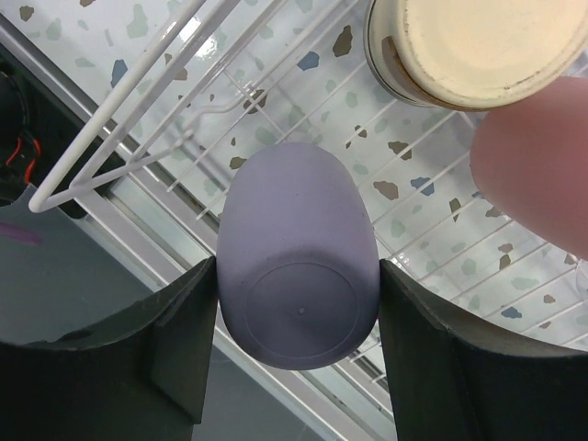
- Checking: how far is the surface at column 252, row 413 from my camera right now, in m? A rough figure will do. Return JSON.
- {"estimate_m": 0.37}
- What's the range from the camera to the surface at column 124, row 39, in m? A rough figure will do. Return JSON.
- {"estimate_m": 0.25}
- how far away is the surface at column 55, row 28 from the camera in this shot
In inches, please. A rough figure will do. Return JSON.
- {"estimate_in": 10}
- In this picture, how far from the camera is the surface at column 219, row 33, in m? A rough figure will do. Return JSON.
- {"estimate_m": 0.24}
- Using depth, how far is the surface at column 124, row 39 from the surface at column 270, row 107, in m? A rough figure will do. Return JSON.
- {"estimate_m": 0.11}
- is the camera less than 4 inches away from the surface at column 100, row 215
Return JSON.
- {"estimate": false}
